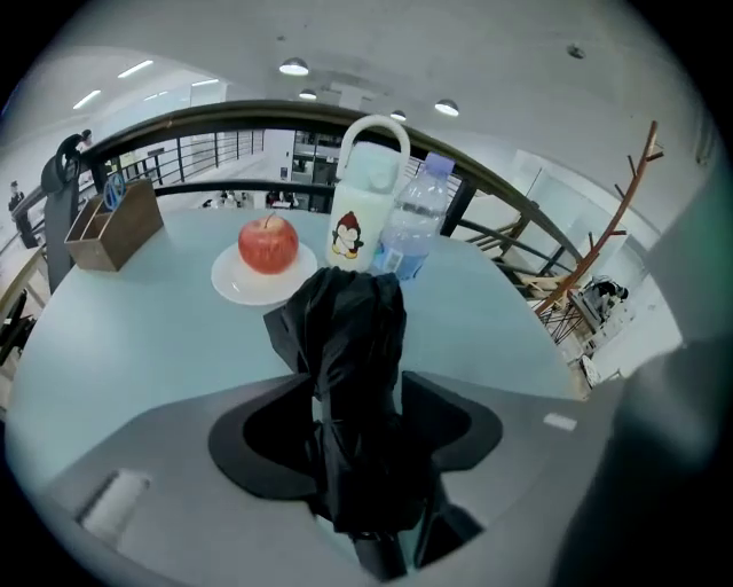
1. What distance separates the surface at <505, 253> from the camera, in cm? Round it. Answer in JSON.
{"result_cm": 306}
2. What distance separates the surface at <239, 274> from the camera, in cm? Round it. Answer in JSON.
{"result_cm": 21}
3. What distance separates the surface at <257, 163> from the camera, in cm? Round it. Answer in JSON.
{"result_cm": 451}
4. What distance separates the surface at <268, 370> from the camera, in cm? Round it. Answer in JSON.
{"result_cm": 14}
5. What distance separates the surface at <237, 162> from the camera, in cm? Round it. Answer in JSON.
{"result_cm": 355}
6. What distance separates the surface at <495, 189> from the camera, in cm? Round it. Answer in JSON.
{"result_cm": 53}
